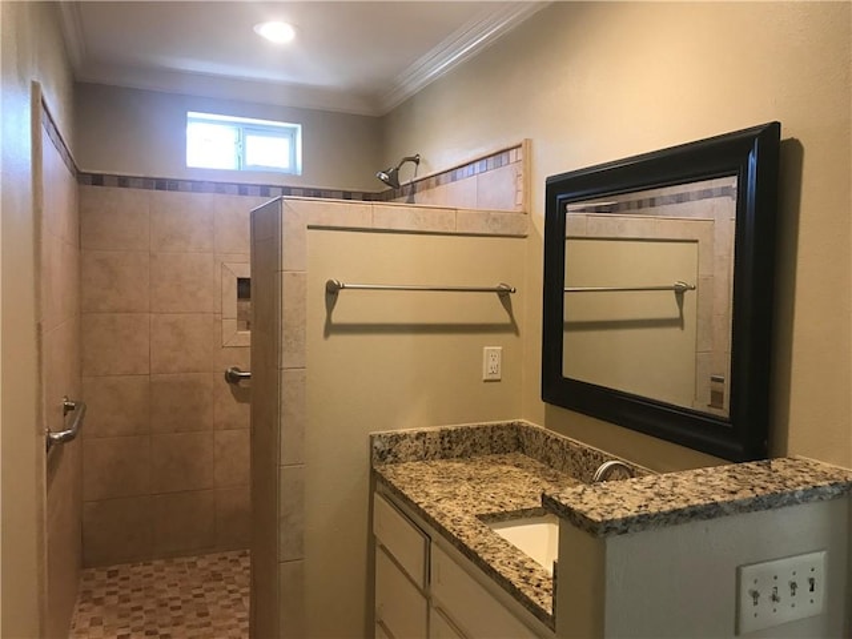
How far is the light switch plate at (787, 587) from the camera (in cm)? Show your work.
Edges: (737, 601), (826, 583)
Actual span ≈ 16.0 cm
Span in the image = √((826 − 737)² + (601 − 583)²) = 91 px
Focal length ≈ 670 px
Distance = focal length × actual span / span in the image = 670 × 16.0 / 91 = 117.8 cm
